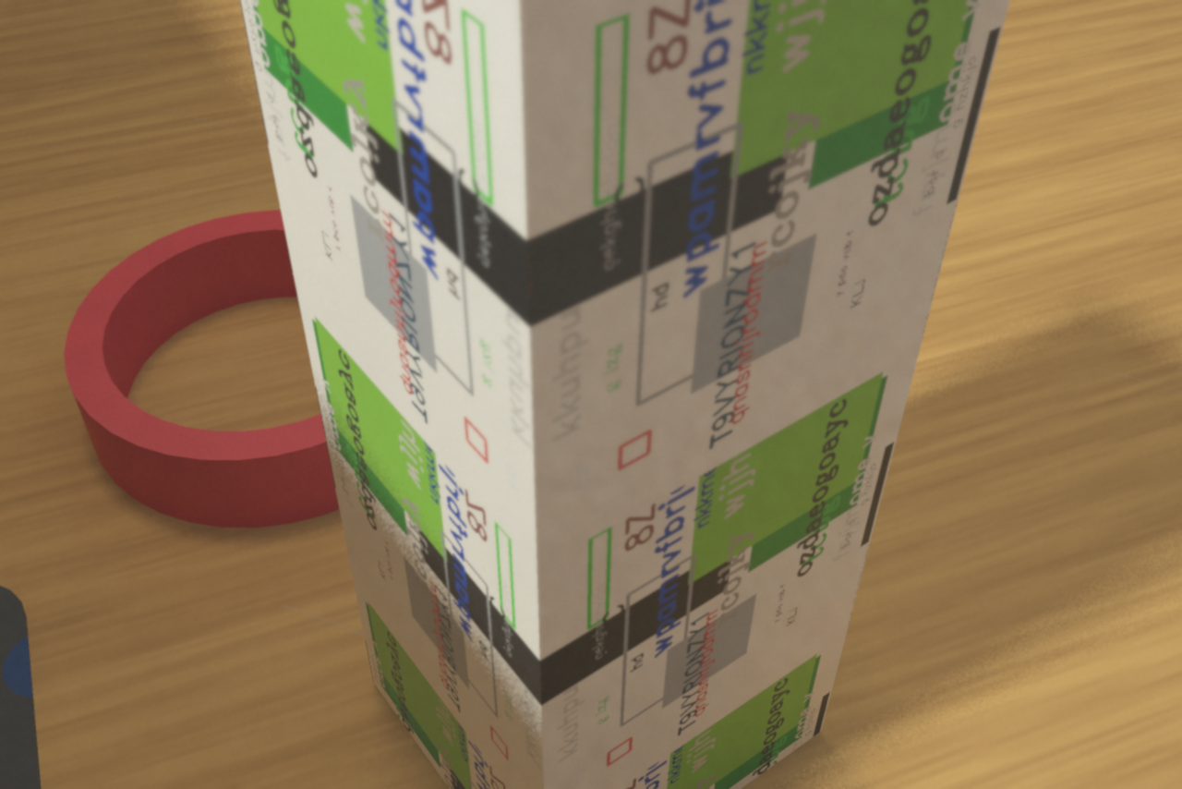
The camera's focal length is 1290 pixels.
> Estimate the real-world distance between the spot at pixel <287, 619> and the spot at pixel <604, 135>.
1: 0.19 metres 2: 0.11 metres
1
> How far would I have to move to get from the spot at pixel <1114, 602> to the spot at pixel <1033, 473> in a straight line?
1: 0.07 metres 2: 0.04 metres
2
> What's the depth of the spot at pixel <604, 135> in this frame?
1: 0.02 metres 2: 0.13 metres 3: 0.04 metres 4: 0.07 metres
2
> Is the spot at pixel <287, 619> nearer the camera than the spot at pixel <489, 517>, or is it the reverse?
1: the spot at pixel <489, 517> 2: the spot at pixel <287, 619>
1
